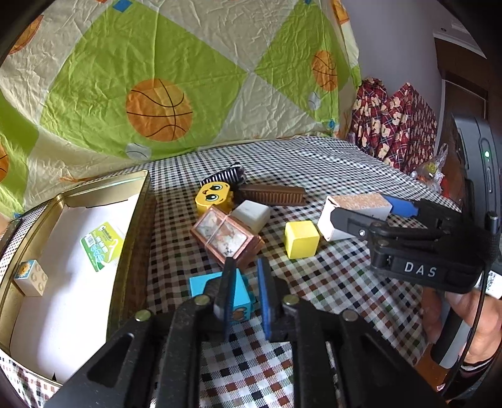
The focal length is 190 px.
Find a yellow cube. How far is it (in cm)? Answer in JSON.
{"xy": [300, 234], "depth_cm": 17.4}
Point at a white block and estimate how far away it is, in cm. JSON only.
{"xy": [253, 214], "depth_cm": 21.5}
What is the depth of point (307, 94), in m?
0.509
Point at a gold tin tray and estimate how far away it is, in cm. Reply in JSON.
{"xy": [129, 284], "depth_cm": 11.7}
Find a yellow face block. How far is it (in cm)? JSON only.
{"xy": [216, 193], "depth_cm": 23.5}
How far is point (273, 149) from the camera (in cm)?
47.8
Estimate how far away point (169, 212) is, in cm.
25.4
